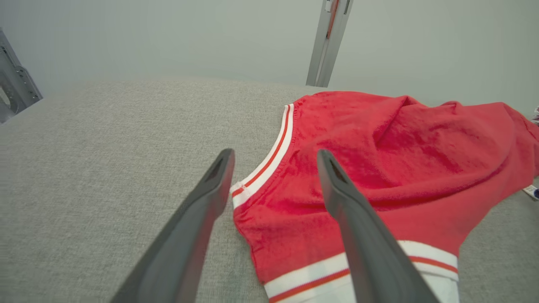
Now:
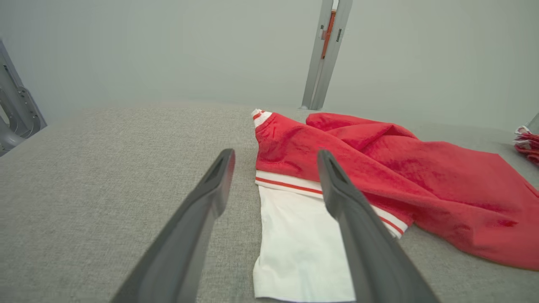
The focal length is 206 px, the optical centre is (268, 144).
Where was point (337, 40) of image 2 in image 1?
[344, 13]
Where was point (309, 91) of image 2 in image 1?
[314, 70]
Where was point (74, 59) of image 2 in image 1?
[70, 36]
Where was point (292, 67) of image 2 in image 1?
[297, 43]
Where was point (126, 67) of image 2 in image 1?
[122, 43]
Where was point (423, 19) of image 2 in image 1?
out of view
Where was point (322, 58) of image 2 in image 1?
[328, 33]
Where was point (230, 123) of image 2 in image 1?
[227, 97]
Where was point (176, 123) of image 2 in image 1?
[169, 96]
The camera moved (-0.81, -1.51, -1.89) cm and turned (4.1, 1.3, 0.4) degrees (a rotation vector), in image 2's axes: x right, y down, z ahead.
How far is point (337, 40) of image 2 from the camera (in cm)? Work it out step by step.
Same point in image 1: (344, 13)
Lens distortion: small
With the camera's turn undone = (344, 13) rotated by (-4.1, -1.3, -0.4) degrees = (335, 33)
Disparity in y = 33 - 40 = -7 px, too small to triangulate
Depth by eye ~ 61.5 cm
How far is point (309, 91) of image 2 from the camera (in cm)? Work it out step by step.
Same point in image 1: (314, 70)
Lens distortion: small
With the camera's turn undone = (314, 70) rotated by (-4.1, -1.3, -0.4) degrees = (308, 86)
Disparity in y = 86 - 91 = -5 px, too small to triangulate
Depth by eye ~ 71.6 cm
